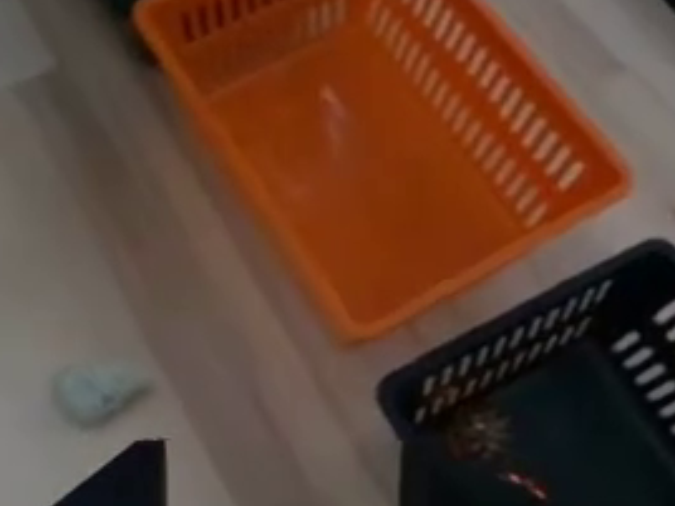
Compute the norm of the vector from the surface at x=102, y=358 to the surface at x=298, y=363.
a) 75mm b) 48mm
a) 75mm
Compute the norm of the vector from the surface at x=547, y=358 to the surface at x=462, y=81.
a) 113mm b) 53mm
a) 113mm
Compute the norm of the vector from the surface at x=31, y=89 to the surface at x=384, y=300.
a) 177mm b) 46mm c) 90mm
a) 177mm
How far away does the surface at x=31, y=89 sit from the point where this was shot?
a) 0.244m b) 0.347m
b) 0.347m
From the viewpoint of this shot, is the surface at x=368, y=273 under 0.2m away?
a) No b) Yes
a) No
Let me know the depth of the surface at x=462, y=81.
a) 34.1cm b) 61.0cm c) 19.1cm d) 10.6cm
a) 34.1cm
